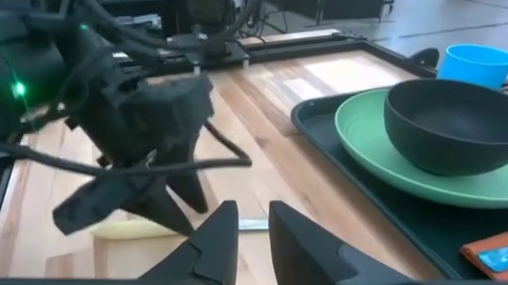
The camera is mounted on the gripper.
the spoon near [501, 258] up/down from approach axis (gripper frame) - down by 13 cm
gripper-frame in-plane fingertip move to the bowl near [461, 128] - right by 29 cm, down by 5 cm
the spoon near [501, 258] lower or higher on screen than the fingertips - lower
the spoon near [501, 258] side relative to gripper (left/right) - right
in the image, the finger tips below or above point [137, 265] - above
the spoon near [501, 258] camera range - 28 cm
